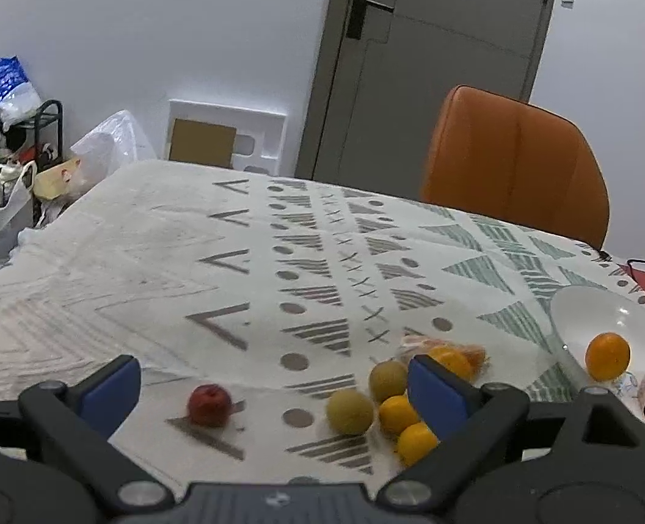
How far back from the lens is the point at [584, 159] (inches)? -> 33.7 in
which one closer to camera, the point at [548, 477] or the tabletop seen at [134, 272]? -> The point at [548, 477]
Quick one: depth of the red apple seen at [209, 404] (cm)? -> 22.7 cm
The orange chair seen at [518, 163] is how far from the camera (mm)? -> 869 mm
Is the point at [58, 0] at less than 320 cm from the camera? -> Yes
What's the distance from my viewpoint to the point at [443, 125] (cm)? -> 76.7 cm
